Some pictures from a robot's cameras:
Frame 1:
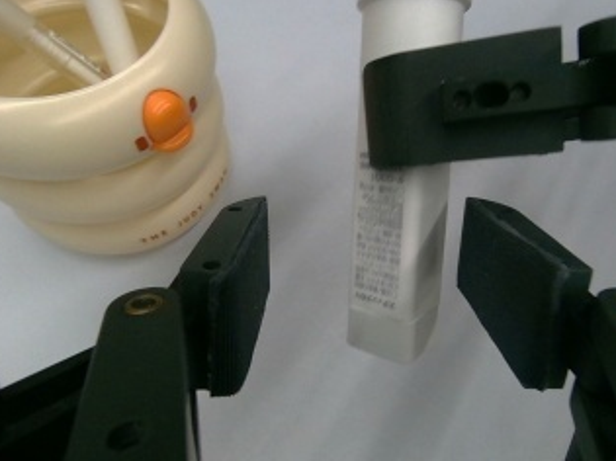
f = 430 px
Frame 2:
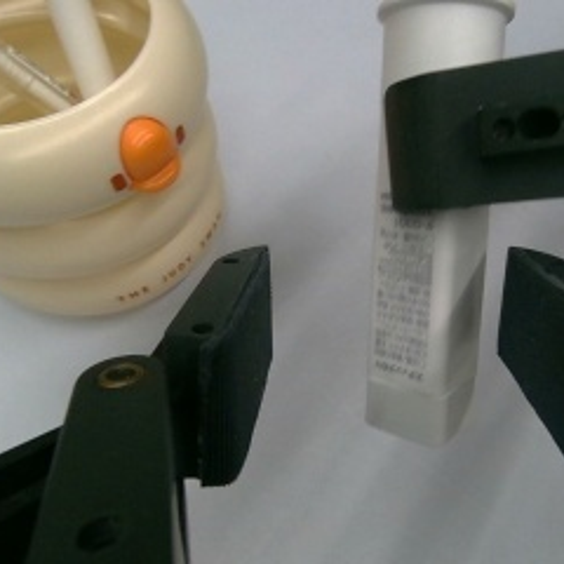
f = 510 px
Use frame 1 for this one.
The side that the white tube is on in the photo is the left.
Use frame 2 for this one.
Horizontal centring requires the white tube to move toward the right.
